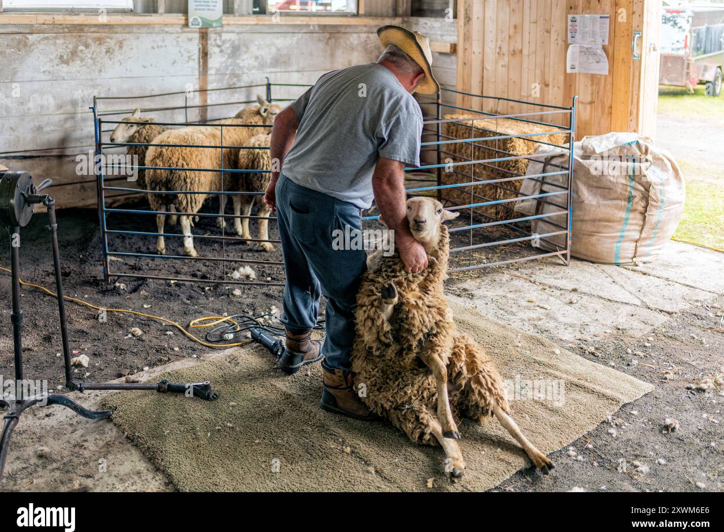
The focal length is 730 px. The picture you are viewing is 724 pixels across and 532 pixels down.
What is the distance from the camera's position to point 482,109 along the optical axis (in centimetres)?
853

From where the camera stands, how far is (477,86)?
8.57 metres

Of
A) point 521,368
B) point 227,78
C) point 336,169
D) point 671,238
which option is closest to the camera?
point 336,169

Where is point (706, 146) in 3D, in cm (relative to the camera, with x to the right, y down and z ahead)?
(498, -173, 1051)

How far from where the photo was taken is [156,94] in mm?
7805

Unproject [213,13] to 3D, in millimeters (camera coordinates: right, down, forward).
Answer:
(-1638, -2795, 8056)

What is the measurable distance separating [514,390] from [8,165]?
5.51 metres

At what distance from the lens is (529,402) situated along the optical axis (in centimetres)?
391

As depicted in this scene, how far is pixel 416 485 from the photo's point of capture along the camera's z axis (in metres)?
3.18

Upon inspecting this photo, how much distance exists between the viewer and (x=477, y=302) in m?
5.42

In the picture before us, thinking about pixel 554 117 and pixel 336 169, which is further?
pixel 554 117

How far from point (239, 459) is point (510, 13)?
247 inches

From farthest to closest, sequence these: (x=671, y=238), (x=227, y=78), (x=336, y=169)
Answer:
(x=227, y=78), (x=671, y=238), (x=336, y=169)

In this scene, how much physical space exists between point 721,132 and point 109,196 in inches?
352

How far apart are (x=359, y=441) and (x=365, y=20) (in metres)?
7.09

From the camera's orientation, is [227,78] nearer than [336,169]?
No

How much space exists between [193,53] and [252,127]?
5.29ft

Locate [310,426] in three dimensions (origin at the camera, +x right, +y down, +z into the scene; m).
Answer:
(-0.26, 0.81, 3.68)

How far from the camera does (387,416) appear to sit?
12.0ft

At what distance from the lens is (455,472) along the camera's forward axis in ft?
10.6

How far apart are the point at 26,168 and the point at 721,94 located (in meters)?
10.9

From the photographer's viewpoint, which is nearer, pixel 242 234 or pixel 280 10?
pixel 242 234

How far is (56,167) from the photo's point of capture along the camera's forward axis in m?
7.39
